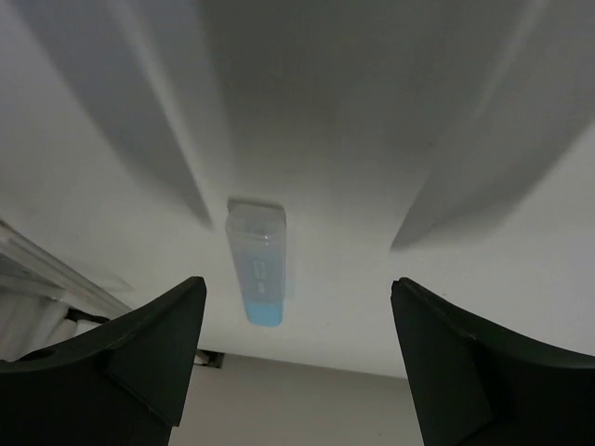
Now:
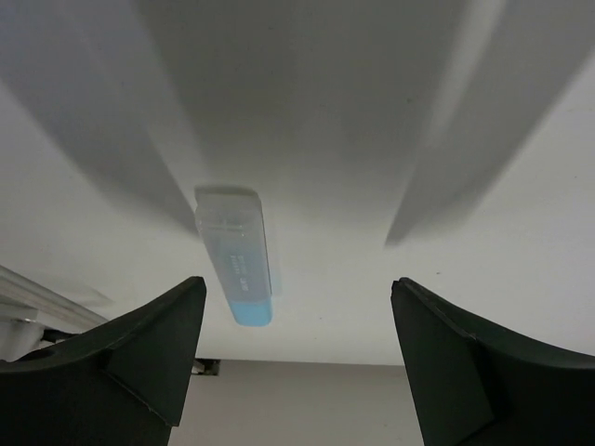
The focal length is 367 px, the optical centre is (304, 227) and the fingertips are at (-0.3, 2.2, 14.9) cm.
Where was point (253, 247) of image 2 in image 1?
[275, 255]
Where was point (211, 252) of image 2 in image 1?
[236, 256]
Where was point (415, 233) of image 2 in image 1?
[421, 244]
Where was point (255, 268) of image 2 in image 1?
[273, 273]
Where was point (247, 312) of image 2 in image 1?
[260, 313]
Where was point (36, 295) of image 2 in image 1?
[65, 276]
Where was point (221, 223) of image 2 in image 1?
[249, 232]
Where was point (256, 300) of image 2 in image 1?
[270, 302]
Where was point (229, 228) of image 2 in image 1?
[255, 236]
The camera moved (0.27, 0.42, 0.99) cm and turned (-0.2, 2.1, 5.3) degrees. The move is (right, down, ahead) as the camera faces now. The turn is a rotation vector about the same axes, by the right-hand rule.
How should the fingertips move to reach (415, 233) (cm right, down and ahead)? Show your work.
In image 1: (421, 244)
Lens distortion: small
Corrected for the turn = (421, 244) rotated by (0.2, -2.1, -5.3) degrees = (407, 232)
Parallax in x = 407 - 415 = -8 px, too small to triangulate
Estimated depth ≈ 14.8 cm
Right of the camera = (x - centre x) * depth / focal length = (415 - 304) * 14.8 / 367 = 4.5 cm
Down from the camera = (y - centre y) * depth / focal length = (233 - 227) * 14.8 / 367 = 0.2 cm
From the fingertips = (right, down, depth) - fingertips = (4.5, 0.2, 14.8) - (-0.3, 2.2, 14.9) = (4.8, -2.0, -0.1) cm
Between the fingers? maybe
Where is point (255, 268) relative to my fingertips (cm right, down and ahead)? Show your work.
In image 1: (273, 273)
Lens distortion: small
Corrected for the turn = (273, 273) rotated by (0.2, -2.1, -5.3) degrees = (264, 275)
Parallax in x = 264 - 255 = 9 px, too small to triangulate
Estimated depth ≈ 16.2 cm
Right of the camera = (x - centre x) * depth / focal length = (255 - 304) * 16.2 / 367 = -2.2 cm
Down from the camera = (y - centre y) * depth / focal length = (268 - 227) * 16.2 / 367 = 1.8 cm
From the fingertips = (right, down, depth) - fingertips = (-2.2, 1.8, 16.2) - (-0.3, 2.2, 14.9) = (-1.9, -0.4, 1.3) cm
Between the fingers? maybe
